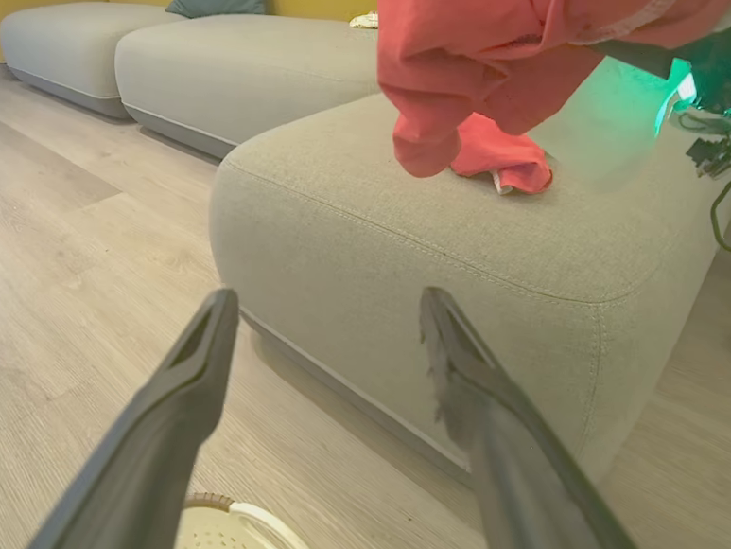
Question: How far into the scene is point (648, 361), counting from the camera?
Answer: Estimated at 41.7 centimetres.

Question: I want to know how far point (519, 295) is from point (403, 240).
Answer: Roughly 11.6 centimetres.

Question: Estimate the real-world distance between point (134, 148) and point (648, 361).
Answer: Best guess: 162.4 centimetres.

